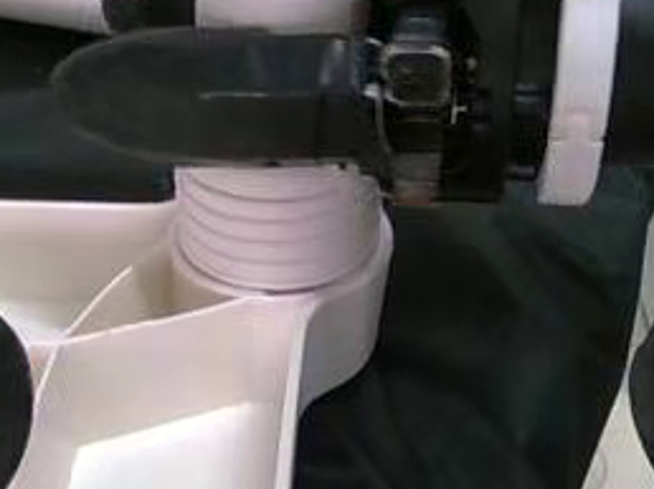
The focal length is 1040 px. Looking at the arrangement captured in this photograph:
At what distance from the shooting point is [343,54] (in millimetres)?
196

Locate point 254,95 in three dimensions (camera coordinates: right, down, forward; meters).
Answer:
(-0.014, -0.029, 0.196)

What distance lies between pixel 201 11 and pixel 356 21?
0.112ft

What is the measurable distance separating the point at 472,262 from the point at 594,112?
107mm

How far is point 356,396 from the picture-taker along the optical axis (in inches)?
10.29

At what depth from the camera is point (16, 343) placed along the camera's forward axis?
3.96 inches

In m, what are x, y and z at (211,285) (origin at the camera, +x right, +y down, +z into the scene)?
(-0.026, 0.009, 0.231)

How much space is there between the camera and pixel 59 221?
0.781 feet

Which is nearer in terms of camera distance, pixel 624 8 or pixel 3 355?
pixel 3 355

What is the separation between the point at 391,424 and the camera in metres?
0.254

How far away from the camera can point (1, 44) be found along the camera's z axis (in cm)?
39.6

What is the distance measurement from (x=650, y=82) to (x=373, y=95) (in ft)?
0.181

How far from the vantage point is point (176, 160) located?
212 mm

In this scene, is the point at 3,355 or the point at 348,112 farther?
the point at 348,112

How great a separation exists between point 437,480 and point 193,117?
10.3cm

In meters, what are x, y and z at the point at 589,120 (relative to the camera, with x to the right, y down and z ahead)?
(0.050, -0.024, 0.203)

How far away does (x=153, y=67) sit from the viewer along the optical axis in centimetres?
20.2

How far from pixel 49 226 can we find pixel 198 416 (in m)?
0.059

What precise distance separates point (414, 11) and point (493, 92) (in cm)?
2.2

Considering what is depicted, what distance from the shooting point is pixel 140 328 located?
210mm
